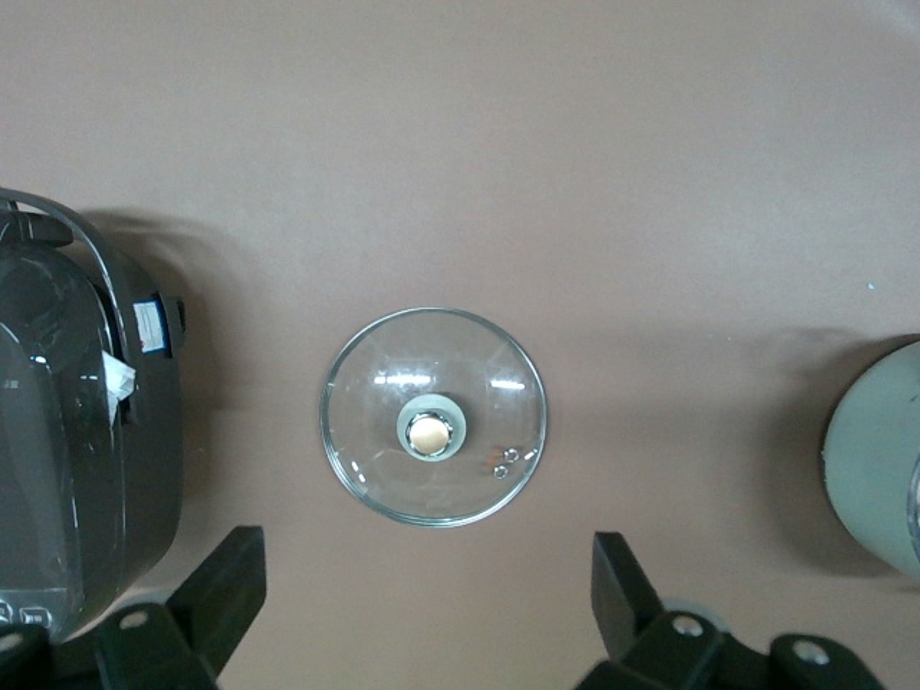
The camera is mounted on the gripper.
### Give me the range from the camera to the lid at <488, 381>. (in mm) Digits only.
592

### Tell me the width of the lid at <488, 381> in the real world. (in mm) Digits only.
244

